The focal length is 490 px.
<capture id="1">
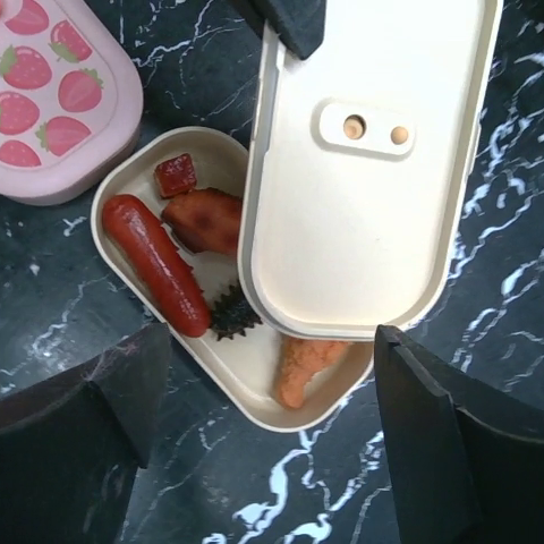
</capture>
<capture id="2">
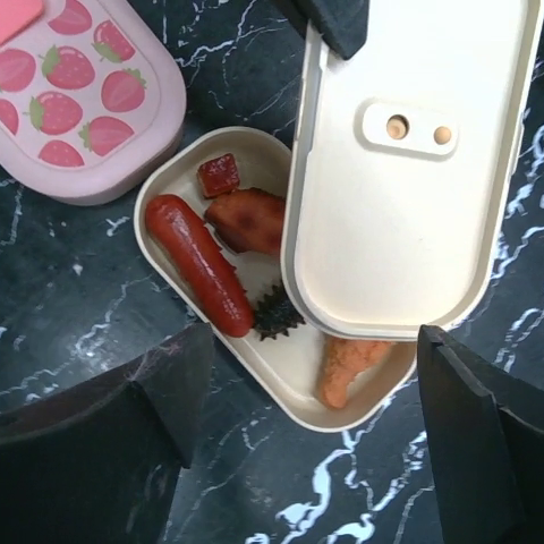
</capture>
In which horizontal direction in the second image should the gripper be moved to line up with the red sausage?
Left.
